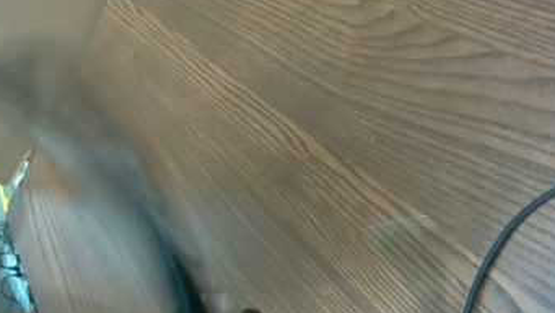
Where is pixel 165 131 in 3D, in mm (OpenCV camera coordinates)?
(-131, -29, 606)

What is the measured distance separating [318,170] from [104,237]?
0.329 m

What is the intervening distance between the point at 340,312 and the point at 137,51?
1.501 feet

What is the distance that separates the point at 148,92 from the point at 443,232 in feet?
1.371

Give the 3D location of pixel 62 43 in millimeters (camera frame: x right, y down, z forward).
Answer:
(-339, -178, 802)

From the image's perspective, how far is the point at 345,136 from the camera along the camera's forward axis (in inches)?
17.02

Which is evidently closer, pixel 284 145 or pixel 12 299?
pixel 284 145

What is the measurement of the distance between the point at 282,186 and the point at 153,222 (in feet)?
0.615

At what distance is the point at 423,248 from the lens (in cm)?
36.7

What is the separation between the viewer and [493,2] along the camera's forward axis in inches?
14.71

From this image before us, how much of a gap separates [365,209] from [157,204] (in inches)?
10.63

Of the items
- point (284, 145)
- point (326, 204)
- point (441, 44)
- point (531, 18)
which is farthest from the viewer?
point (284, 145)

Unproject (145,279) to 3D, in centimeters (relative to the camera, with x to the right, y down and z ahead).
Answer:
(-14.4, 13.3, 56.7)

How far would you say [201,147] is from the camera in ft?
1.816

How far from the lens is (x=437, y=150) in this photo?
1.235 feet

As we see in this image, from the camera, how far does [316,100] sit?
461mm

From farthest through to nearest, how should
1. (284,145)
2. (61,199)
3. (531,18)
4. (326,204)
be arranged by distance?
1. (61,199)
2. (284,145)
3. (326,204)
4. (531,18)

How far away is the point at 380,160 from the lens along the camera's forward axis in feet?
1.332

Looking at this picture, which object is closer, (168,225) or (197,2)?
(168,225)

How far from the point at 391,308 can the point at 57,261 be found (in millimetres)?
513

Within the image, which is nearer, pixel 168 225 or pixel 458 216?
pixel 458 216

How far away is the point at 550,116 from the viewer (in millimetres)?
333

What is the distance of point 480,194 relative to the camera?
35.0 centimetres
